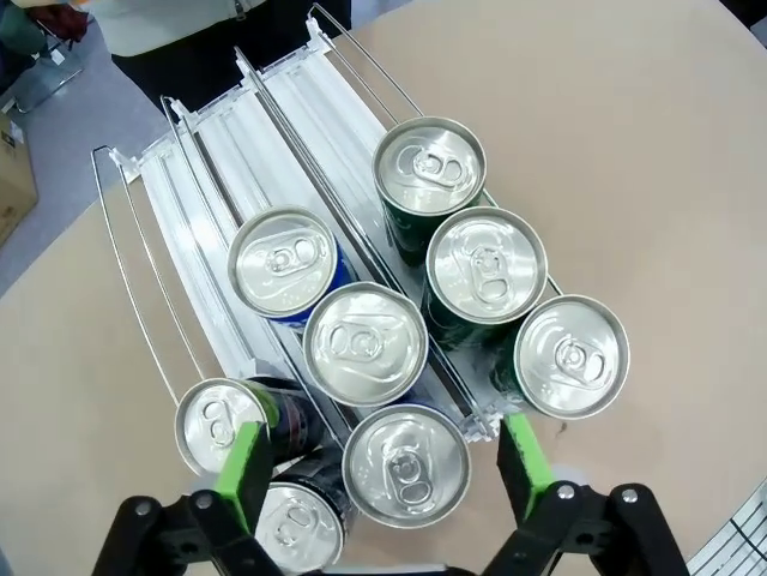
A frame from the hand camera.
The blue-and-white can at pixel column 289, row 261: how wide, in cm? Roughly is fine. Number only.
5
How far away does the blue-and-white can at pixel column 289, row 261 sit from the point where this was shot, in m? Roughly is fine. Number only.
0.19
